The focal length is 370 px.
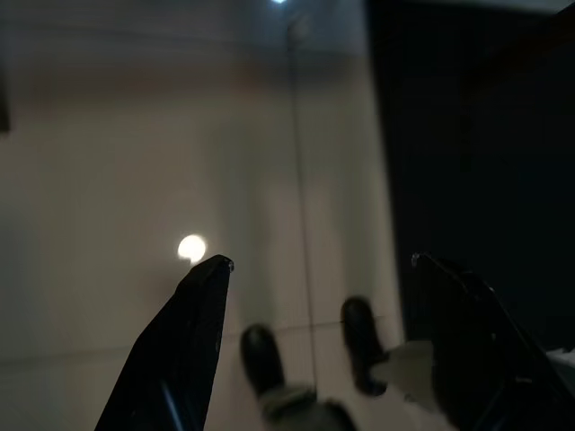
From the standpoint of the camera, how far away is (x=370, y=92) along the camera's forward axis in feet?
2.745

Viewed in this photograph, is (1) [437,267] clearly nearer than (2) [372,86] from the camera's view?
Yes

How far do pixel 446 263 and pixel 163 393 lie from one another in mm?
76

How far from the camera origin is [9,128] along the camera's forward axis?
69.1 cm

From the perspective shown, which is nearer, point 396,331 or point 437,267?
point 437,267

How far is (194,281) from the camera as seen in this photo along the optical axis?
0.294 ft

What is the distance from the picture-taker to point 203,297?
8.4 centimetres

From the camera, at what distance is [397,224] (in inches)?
31.70

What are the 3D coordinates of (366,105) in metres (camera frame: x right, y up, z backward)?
(0.171, 0.244, -0.827)

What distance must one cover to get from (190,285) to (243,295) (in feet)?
2.024

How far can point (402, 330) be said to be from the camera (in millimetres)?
764

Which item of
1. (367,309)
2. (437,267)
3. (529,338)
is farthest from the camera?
(367,309)

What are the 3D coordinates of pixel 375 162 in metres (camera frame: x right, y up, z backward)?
(0.189, 0.111, -0.809)

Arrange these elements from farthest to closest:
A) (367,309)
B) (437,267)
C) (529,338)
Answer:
(367,309) → (437,267) → (529,338)

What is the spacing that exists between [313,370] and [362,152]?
18.27 inches

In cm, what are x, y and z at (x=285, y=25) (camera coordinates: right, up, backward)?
(-1.3, 42.3, -81.9)

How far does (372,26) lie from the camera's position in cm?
86.5

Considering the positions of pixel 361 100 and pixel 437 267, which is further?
pixel 361 100

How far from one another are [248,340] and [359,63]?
65.2 cm

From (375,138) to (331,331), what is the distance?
0.430 m

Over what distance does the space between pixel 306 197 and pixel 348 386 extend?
1.251 feet

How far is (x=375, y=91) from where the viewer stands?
845mm

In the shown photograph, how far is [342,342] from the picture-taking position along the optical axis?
730 mm
